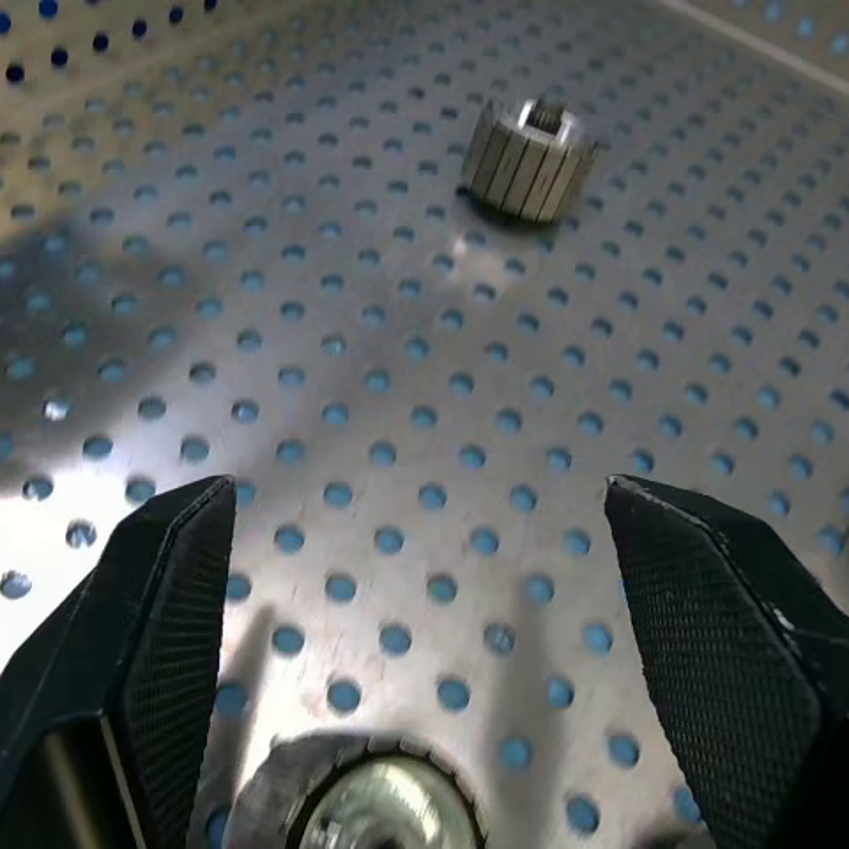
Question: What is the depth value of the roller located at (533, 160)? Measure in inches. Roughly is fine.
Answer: The depth is 8 in.

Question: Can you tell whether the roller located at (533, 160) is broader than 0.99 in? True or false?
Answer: True.

